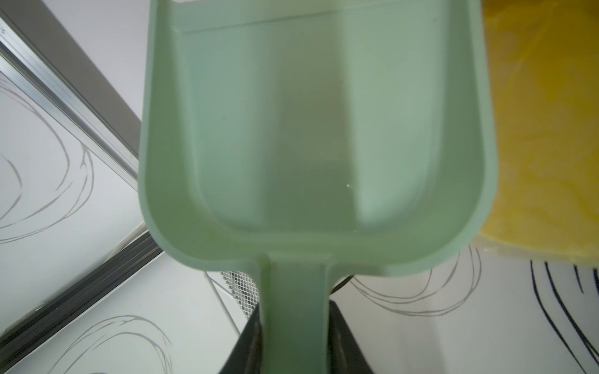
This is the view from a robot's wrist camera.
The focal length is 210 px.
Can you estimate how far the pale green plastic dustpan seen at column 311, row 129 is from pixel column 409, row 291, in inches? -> Best guess: 10.6 in.
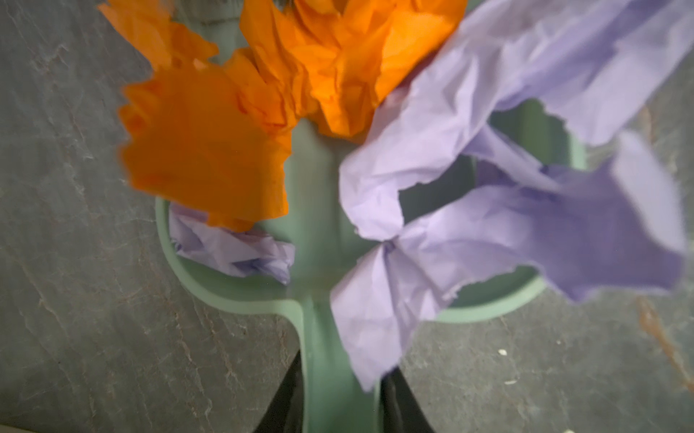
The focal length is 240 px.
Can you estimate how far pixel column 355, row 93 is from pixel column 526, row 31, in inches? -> Best guess: 1.9 in.
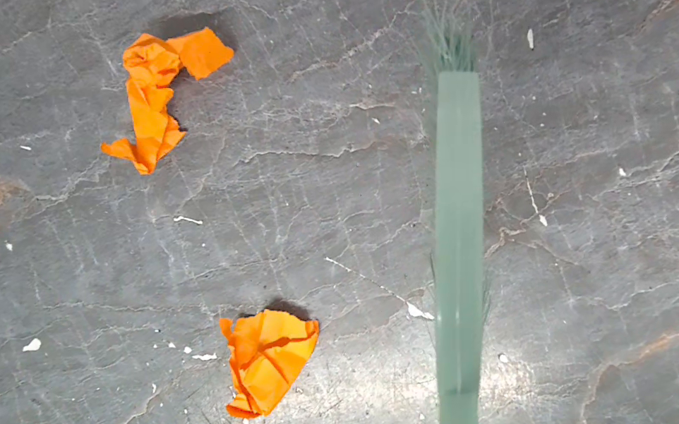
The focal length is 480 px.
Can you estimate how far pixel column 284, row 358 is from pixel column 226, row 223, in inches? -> Best guess: 3.0 in.
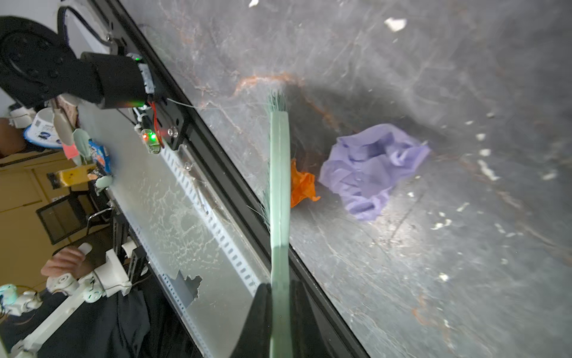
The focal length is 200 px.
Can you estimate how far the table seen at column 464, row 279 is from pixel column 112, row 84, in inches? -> Best guess: 15.4 in.
